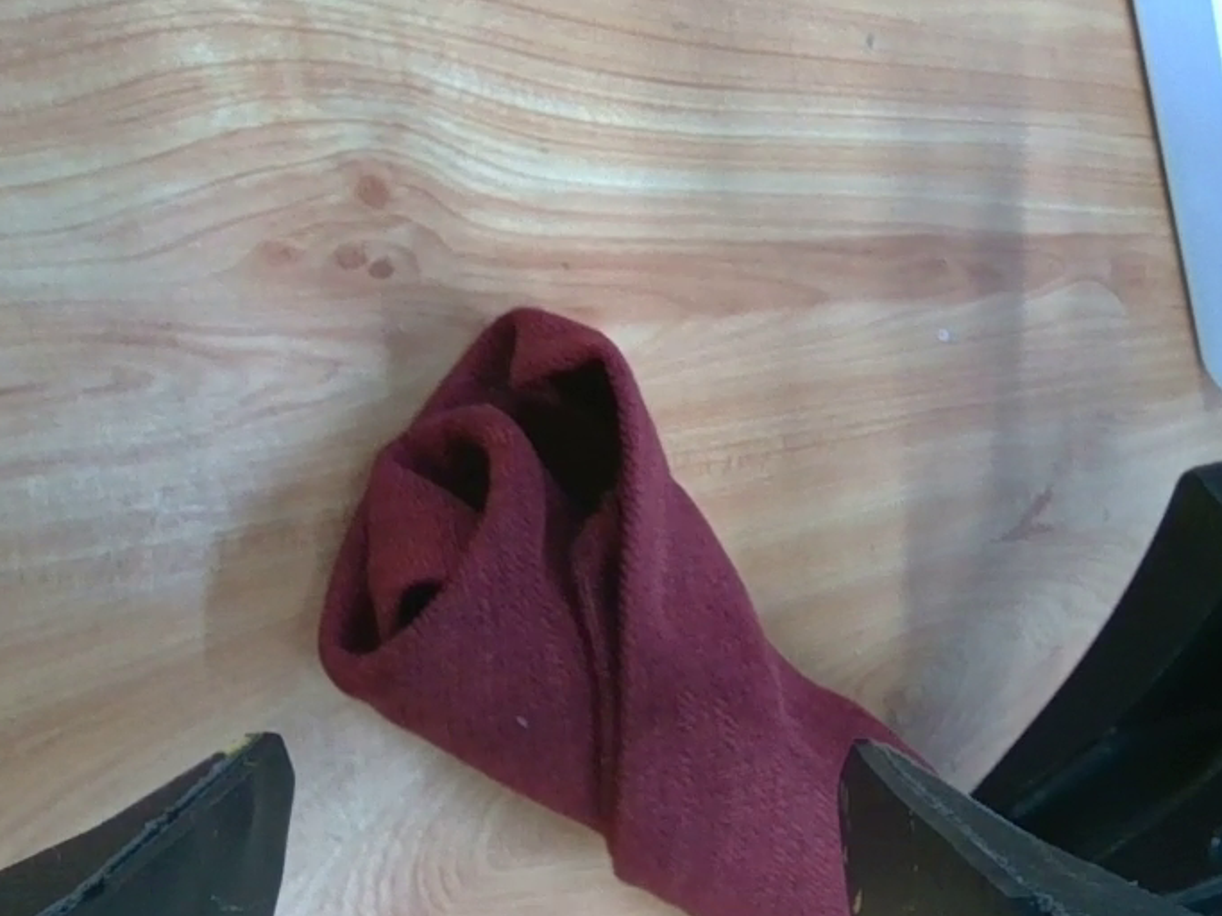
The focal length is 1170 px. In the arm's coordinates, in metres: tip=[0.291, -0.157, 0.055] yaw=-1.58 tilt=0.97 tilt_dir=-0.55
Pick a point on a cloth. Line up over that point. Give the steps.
Cloth: pixel (541, 627)
Going straight down, the gripper lands at: (424, 731)
Gap right in the picture ≈ 0.017 m
Gap up in the picture ≈ 0.015 m
Picture right, in the arm's axes = (cos(yaw), sin(yaw)) = (cos(-1.58), sin(-1.58)) = (-0.009, -1.000)
Picture up, in the arm's axes = (-sin(yaw), cos(yaw)) = (1.000, -0.009)
Move = gap right * picture right + gap up * picture up = 0.017 * (-0.009, -1.000) + 0.015 * (1.000, -0.009) = (0.015, -0.017) m
Goal = tip + move = (0.291, -0.157) + (0.015, -0.017) = (0.306, -0.174) m
Distance to move = sqrt(0.015^2 + (-0.017)^2) = 0.023 m
Lined up already (within 0.02 m)? 0.023 >= 0.02, so no
